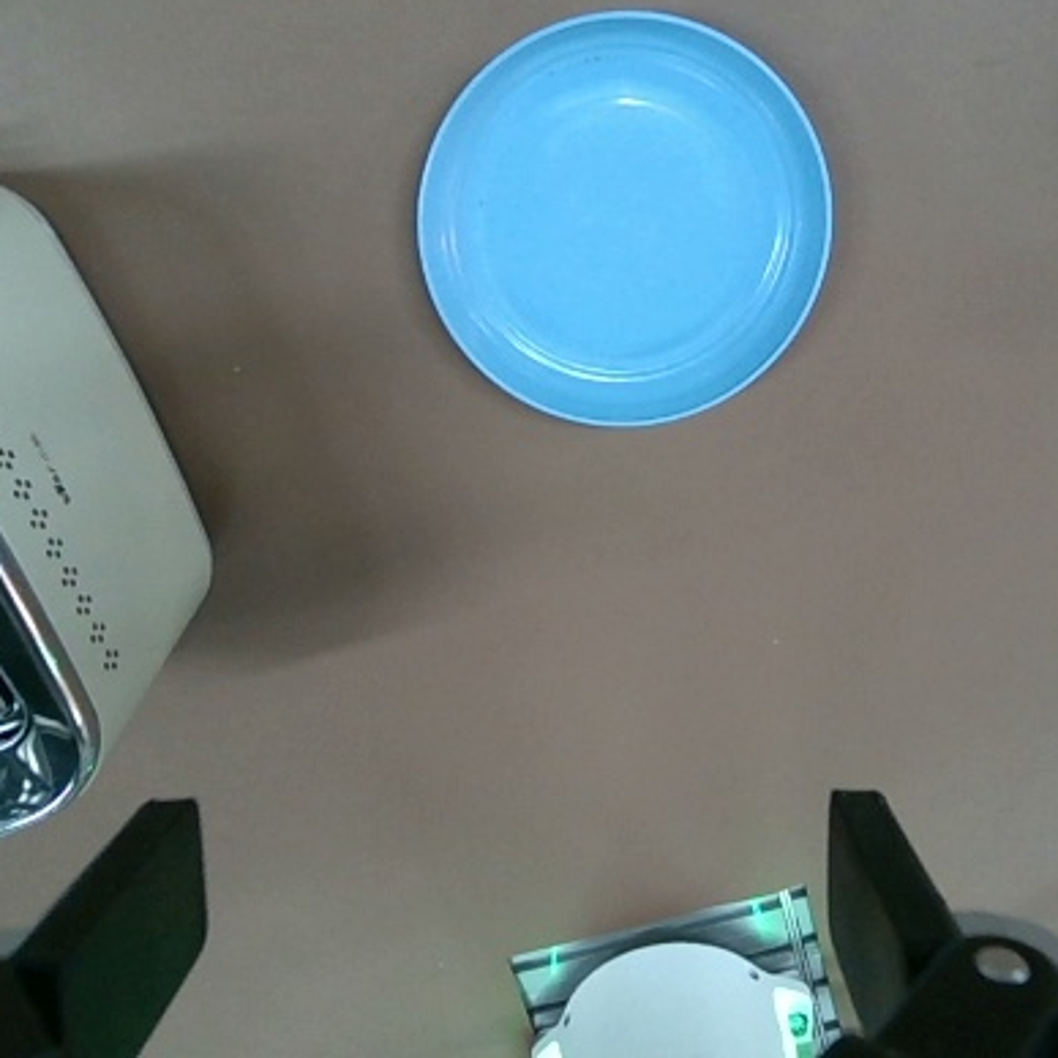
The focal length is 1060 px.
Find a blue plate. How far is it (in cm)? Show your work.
Position in the image: (625, 178)
Endpoints: (418, 219), (830, 219)
Apparent span = 830 - 418 = 412 px
True span ≈ 19.9 cm
Distance from the camera = focal length * true span / apparent span = 1060 * 19.9 / 412 = 51.2 cm
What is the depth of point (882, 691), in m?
0.626
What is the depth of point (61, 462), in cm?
43.4
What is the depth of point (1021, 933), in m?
0.694
